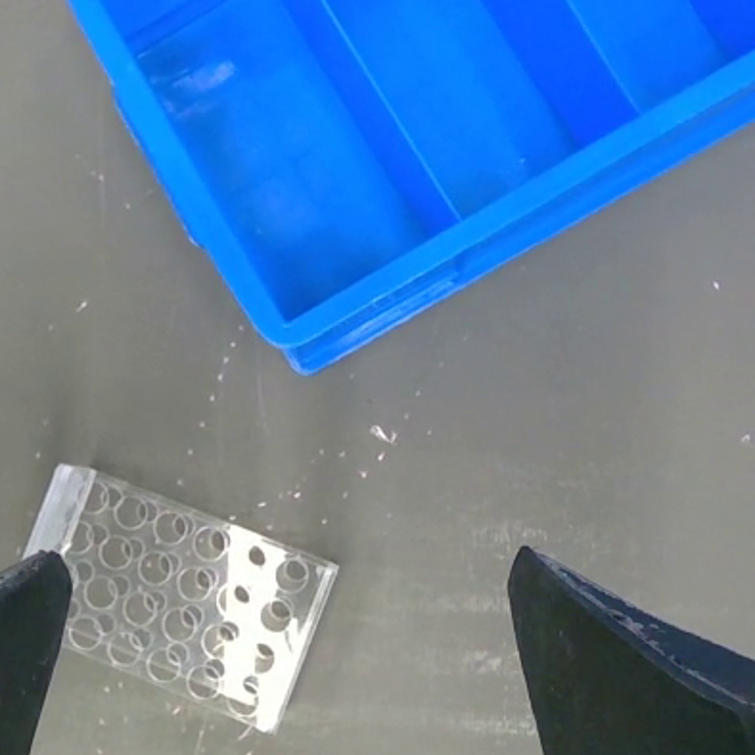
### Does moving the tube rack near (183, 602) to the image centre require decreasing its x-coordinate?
no

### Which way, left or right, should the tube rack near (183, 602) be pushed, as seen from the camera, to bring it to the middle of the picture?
right

